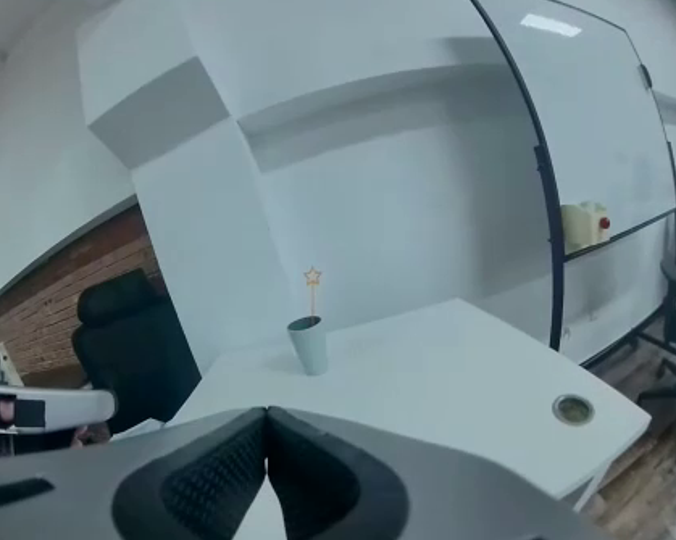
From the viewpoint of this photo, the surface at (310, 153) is 32.6 inches away.
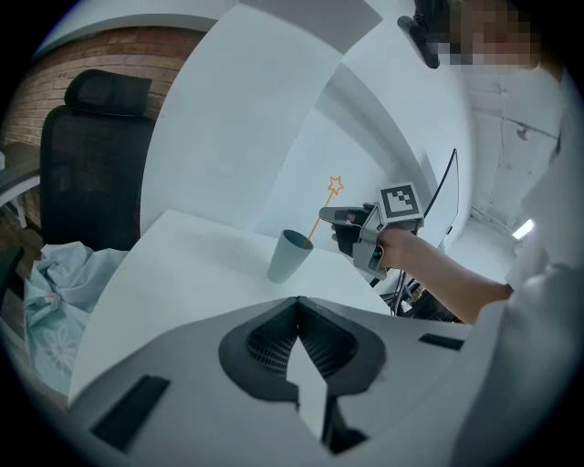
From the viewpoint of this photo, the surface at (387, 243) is 7.7 inches away.
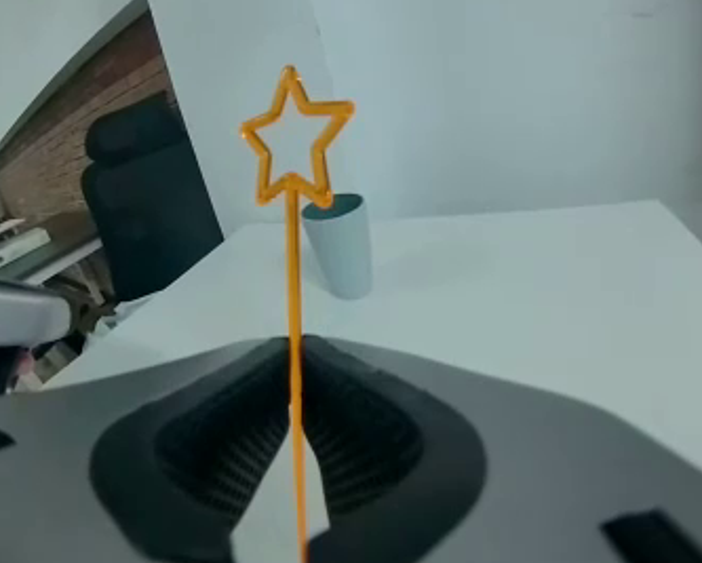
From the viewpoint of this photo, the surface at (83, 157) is 45.8 inches away.
